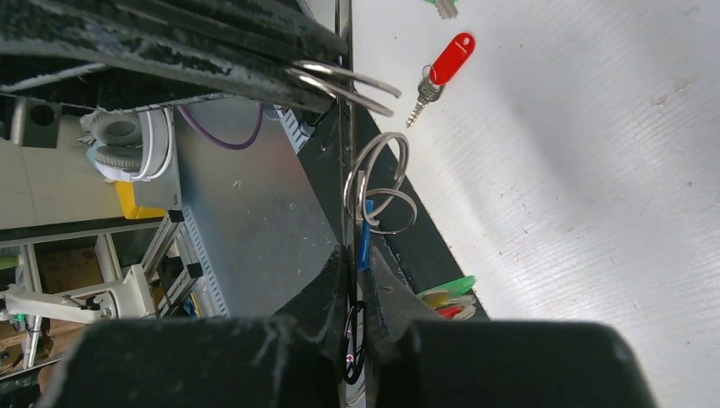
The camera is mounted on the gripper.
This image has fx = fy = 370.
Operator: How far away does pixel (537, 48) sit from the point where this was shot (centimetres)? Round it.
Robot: about 27 centimetres
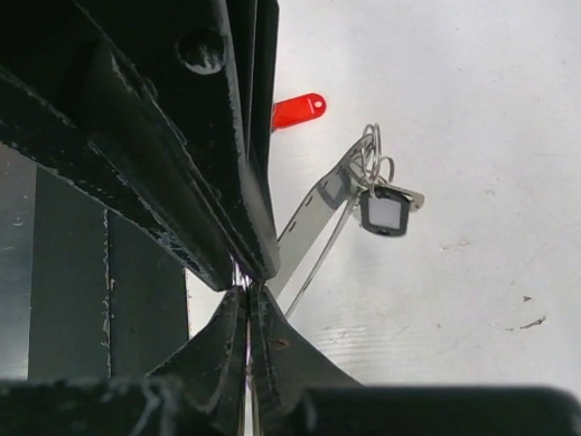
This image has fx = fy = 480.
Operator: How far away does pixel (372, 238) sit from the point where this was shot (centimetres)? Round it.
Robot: about 35 centimetres
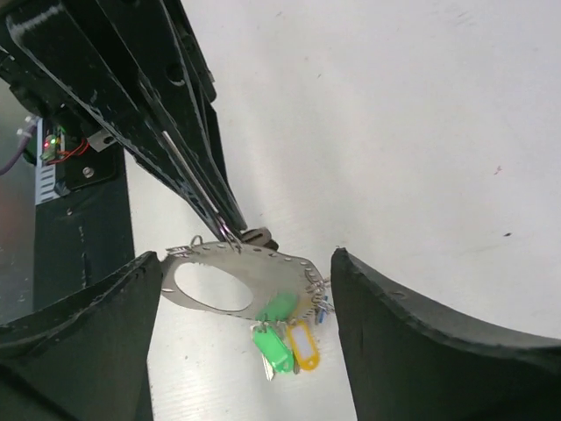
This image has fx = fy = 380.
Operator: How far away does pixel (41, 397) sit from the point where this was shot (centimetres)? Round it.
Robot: about 6 centimetres
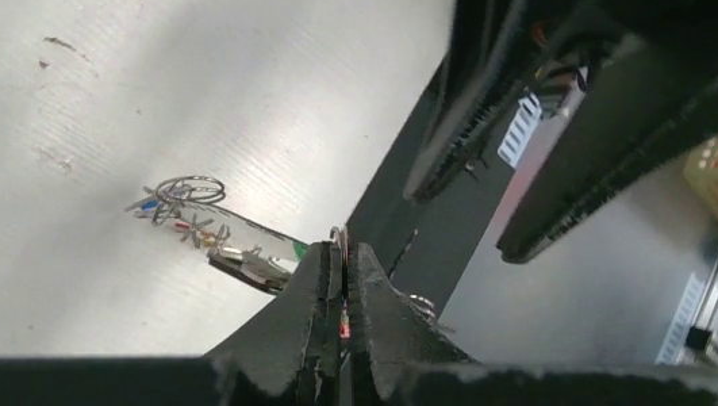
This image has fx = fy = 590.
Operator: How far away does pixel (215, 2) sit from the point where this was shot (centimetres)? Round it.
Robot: about 41 centimetres
